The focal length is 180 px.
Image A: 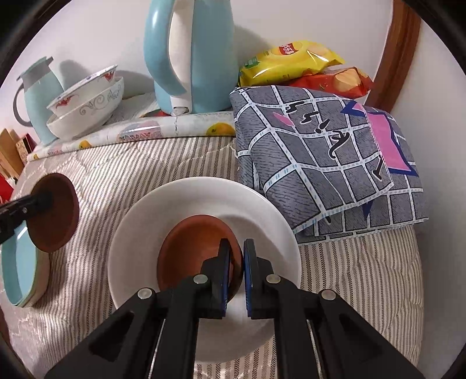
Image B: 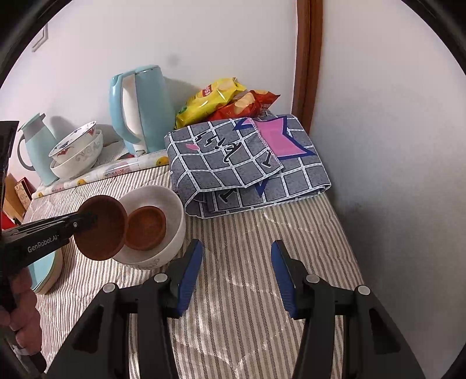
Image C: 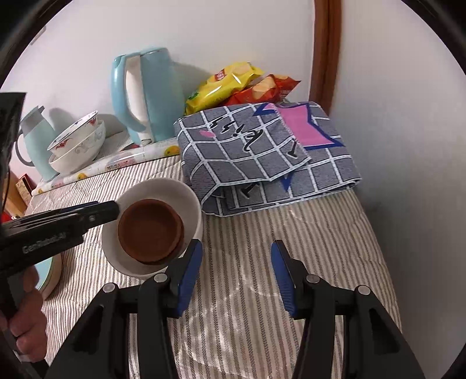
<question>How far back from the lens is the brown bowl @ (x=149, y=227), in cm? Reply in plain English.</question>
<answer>Around 18.8 cm.</answer>
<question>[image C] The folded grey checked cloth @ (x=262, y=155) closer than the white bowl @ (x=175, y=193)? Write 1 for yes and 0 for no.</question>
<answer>0</answer>
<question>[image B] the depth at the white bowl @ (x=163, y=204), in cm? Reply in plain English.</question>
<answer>The white bowl @ (x=163, y=204) sits about 24.4 cm away.</answer>
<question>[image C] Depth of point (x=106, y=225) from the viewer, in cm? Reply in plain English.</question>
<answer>16.8 cm, roughly.</answer>
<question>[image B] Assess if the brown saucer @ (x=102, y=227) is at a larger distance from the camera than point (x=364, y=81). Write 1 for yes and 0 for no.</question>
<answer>0</answer>
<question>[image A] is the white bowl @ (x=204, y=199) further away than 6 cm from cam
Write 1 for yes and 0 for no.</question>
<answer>1</answer>
